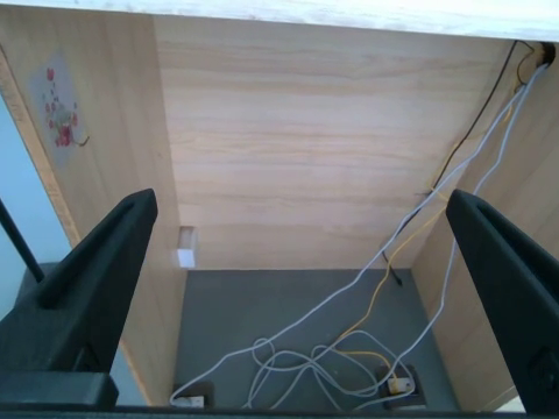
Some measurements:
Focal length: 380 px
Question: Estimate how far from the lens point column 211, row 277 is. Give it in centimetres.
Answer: Looks like 123.9 cm.

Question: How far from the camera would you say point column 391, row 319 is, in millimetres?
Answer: Close to 1209 mm.

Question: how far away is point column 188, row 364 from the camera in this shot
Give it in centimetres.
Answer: It's 106.0 cm away.

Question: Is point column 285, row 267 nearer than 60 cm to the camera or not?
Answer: Nope.

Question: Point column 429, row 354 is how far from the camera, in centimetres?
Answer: The depth is 115.3 cm.

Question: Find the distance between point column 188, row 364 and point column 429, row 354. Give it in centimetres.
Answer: Close to 69.7 cm.

